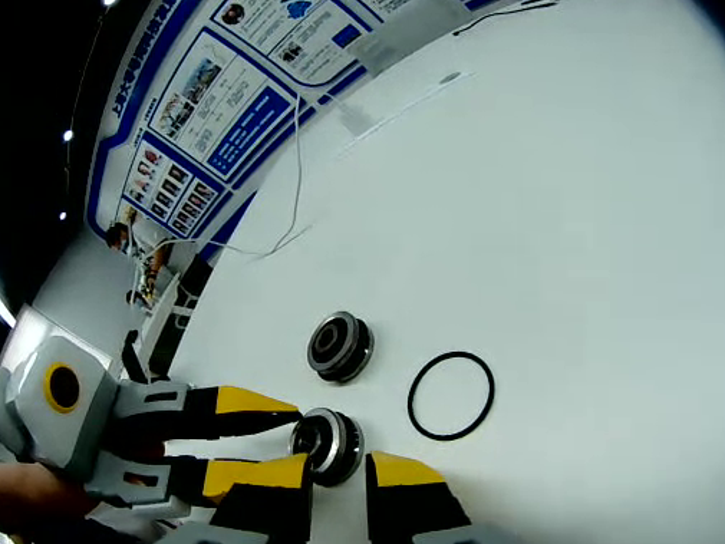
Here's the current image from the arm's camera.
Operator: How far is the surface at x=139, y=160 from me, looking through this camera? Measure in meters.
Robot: Close to 2.38 m.
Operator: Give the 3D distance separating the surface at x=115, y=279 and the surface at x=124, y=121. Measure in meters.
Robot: Straight line: 2.35 m.
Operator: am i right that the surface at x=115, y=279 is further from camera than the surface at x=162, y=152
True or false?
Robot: True.
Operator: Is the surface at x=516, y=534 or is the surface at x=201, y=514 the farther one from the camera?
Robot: The surface at x=201, y=514 is deeper.
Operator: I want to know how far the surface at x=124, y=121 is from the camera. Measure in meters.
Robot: Estimated at 2.01 m.
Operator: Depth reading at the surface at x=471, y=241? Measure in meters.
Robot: Around 0.18 m.
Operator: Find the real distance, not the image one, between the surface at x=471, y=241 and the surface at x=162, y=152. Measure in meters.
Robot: Best guess: 3.17 m.
